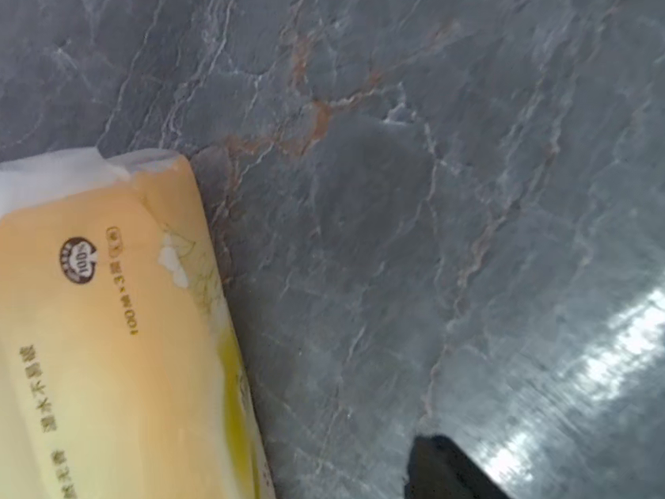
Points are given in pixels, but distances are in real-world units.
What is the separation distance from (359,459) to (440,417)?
2.5 centimetres

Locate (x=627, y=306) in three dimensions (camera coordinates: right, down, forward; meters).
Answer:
(0.064, 0.011, 0.147)

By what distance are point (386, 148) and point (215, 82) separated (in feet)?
0.16

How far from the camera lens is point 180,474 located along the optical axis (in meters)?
0.12

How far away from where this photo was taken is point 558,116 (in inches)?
5.46

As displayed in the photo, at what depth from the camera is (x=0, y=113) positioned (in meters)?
0.15

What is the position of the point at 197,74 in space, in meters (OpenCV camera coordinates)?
(-0.038, -0.047, 0.144)

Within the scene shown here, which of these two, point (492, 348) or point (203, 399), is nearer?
point (203, 399)

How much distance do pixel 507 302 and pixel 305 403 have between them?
0.193ft

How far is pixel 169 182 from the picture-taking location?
124 mm

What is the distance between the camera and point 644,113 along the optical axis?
5.40 inches

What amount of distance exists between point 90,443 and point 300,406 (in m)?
0.06

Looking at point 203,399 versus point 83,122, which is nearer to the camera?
point 203,399

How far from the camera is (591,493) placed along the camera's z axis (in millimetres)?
158

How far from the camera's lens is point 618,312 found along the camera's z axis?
5.81 inches

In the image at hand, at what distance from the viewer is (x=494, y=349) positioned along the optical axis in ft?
0.50

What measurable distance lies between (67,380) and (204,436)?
34 mm

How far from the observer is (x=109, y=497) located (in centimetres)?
12.5

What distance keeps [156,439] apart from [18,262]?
0.164 feet

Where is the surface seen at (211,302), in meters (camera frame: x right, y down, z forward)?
(-0.030, 0.012, 0.130)
